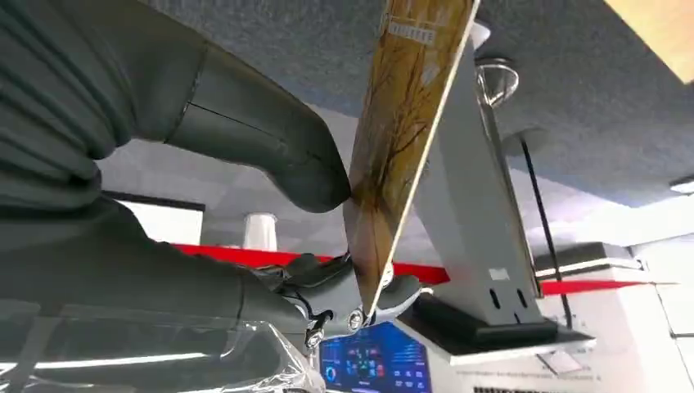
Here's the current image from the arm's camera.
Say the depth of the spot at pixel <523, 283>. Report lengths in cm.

92.1 centimetres.

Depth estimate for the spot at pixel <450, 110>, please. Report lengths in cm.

108.3 centimetres.

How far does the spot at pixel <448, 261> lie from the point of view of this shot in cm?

93.4 centimetres.

